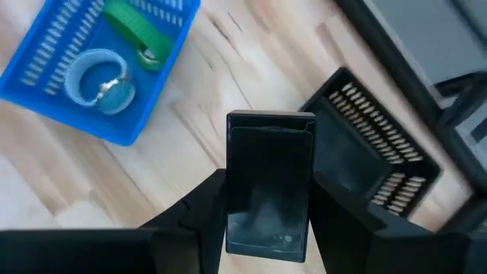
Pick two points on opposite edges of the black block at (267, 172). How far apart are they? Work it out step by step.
True size ≈ 5.9 cm
Opposite edges: (263, 257), (271, 112)
Size in pixels = √((271 - 263)² + (257 - 112)²) = 145 px
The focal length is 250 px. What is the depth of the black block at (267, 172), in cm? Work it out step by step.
Depth = focal length · true size / size in pixels = 250 · 5.9 / 145 = 10.2 cm
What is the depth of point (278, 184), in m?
0.09
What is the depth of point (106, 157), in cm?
25.6
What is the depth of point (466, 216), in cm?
30.6
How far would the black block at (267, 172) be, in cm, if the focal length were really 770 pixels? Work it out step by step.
Depth = focal length · true size / size in pixels = 770 · 5.9 / 145 = 31.3 cm
